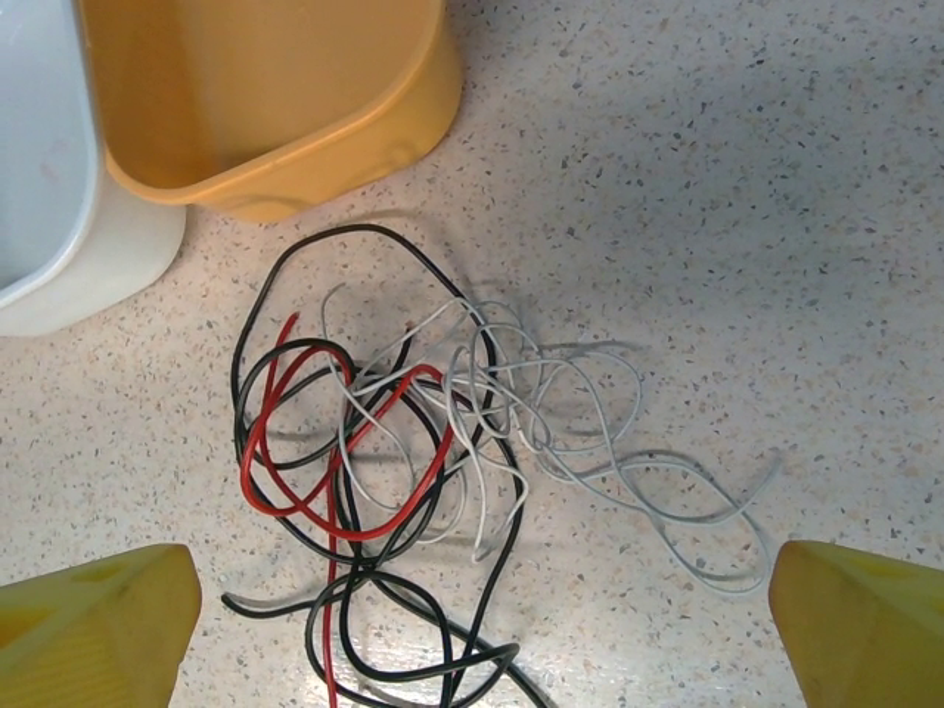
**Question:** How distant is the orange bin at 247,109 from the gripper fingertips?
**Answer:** 29.3 cm.

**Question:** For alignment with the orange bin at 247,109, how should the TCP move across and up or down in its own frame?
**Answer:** Left: 12.2 cm; up: 5.7 cm.

